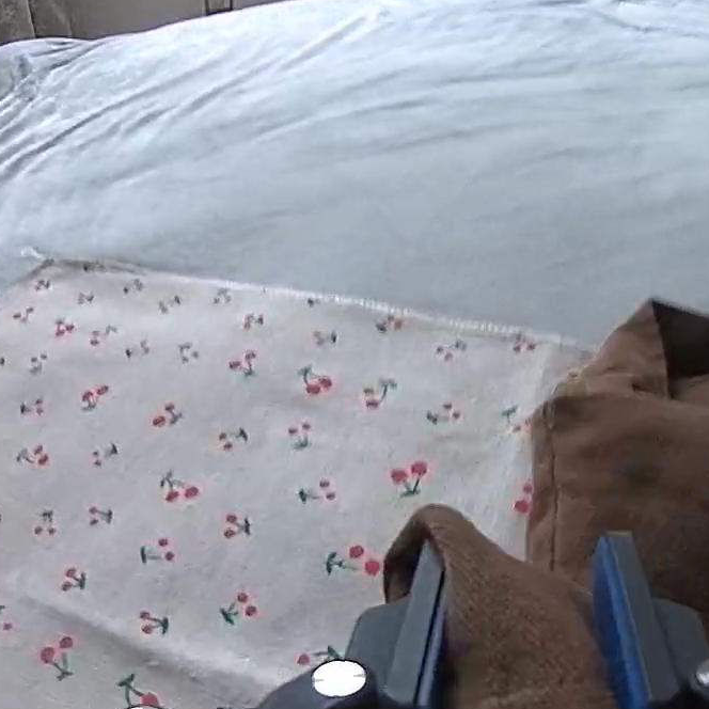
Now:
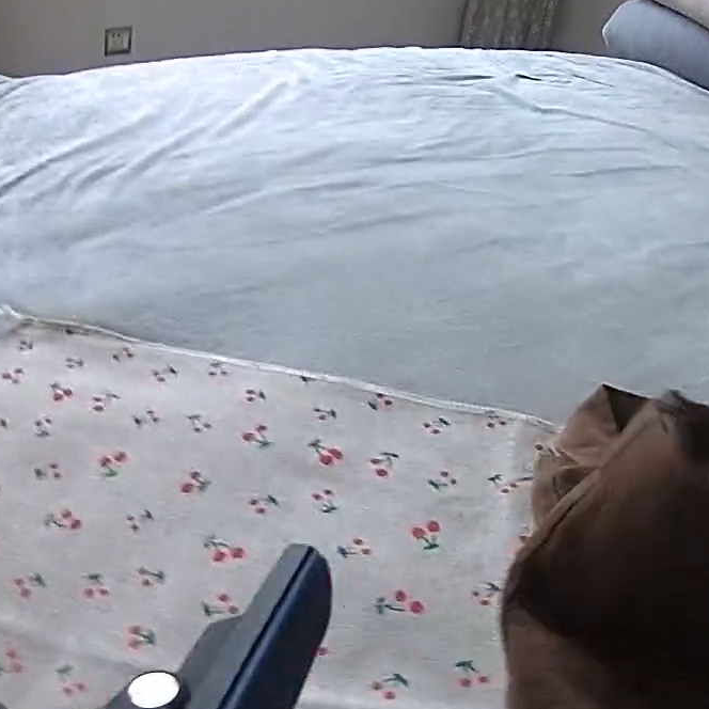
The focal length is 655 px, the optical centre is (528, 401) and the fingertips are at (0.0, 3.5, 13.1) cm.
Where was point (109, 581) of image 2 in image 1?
[59, 518]
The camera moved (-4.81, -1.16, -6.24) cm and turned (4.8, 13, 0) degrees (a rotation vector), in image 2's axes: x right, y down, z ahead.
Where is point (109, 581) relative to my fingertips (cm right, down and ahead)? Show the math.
In image 1: (59, 518)
Lens distortion: too large to triangulate
Depth ≈ 20.4 cm
Right of the camera ≈ -15.8 cm
Down from the camera ≈ 6.8 cm
From the fingertips = (right, down, depth) - fingertips = (-15.8, 6.8, 20.4) - (0.0, 3.5, 13.1) = (-15.8, 3.3, 7.3) cm
Between the fingers? no
